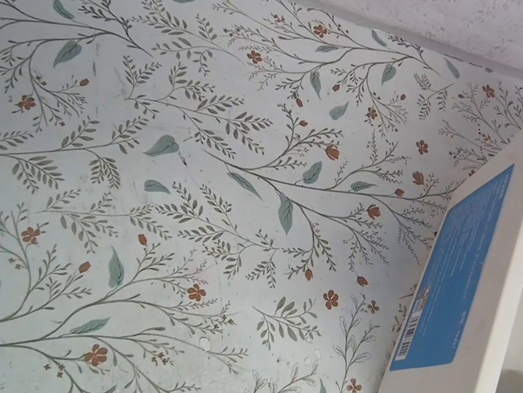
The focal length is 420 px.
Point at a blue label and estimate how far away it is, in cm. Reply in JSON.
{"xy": [444, 298], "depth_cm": 35.7}
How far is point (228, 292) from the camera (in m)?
0.38
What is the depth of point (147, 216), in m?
0.37
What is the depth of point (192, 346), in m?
0.36
